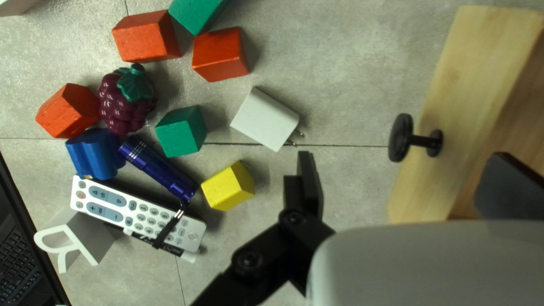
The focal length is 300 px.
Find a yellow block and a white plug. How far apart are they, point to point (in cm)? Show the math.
Yellow block: at (229, 187), depth: about 29.8 cm
White plug: at (265, 120), depth: about 27.6 cm
Offset across the image: about 7.3 cm
Depth offset = 29.8 - 27.6 = 2.2 cm
Distance = sqrt(offset across the image^2 + depth offset^2) = sqrt(7.3^2 + 2.2^2) = 7.6 cm
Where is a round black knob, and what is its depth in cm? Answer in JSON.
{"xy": [403, 138], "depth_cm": 17.5}
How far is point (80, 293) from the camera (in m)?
0.44
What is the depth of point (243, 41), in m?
0.27
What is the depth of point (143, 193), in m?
0.35
